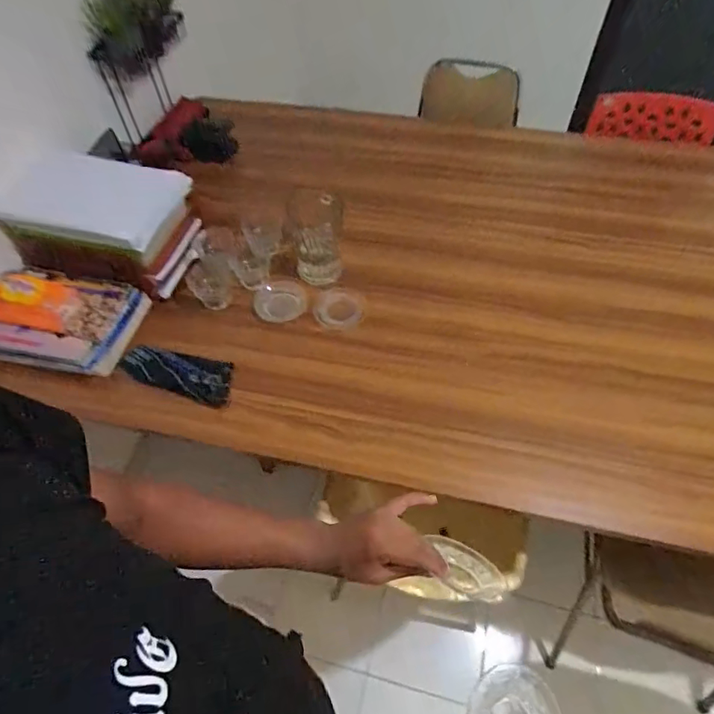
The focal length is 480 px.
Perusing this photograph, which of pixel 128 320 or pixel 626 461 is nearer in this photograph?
pixel 626 461

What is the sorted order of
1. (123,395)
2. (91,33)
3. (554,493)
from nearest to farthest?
(554,493), (123,395), (91,33)

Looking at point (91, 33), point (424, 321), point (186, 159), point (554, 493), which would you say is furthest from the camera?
point (186, 159)

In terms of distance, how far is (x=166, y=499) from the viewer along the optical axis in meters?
0.503

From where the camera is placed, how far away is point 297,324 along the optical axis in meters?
1.133

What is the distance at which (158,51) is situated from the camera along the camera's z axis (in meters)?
1.674

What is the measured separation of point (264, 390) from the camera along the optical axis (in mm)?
1027

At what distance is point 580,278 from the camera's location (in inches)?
50.98

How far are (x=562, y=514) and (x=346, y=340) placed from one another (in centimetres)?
55.4

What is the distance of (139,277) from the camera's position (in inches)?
44.40

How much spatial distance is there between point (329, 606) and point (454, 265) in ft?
3.788

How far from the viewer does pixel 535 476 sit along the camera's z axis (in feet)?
2.938

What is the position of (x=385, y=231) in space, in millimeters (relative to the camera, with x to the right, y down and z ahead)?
(80, -347, 1337)

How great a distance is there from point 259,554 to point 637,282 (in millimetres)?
1201

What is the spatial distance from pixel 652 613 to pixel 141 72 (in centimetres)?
202.1

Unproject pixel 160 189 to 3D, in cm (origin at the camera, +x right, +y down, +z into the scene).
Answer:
(-53.4, -45.5, 130.7)

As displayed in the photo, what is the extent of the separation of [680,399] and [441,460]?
55.9cm

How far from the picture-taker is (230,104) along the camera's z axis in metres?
1.889

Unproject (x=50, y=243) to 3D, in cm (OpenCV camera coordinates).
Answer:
(-70.0, -25.8, 110.0)

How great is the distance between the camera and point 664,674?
141.1cm

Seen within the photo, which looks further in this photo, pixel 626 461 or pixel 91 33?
pixel 91 33

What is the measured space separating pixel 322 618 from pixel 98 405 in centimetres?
102.5

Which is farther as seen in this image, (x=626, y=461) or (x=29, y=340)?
(x=29, y=340)
